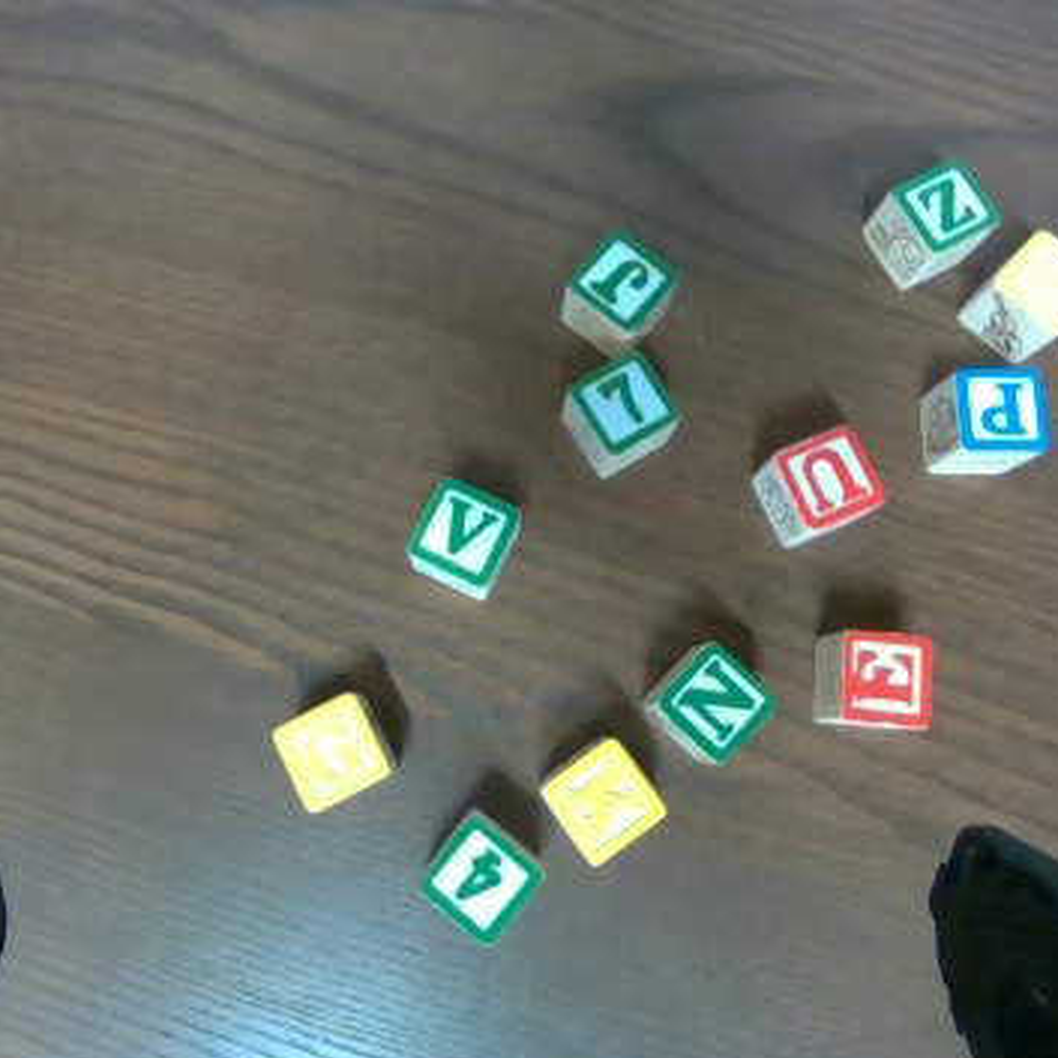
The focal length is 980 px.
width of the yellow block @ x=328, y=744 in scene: 3.2 centimeters
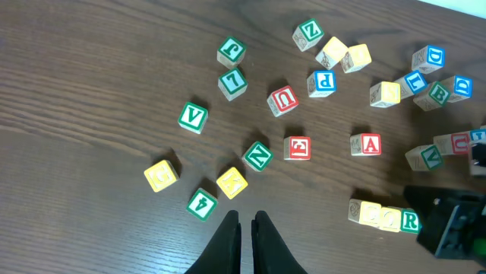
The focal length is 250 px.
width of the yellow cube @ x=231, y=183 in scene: 3.0 centimeters
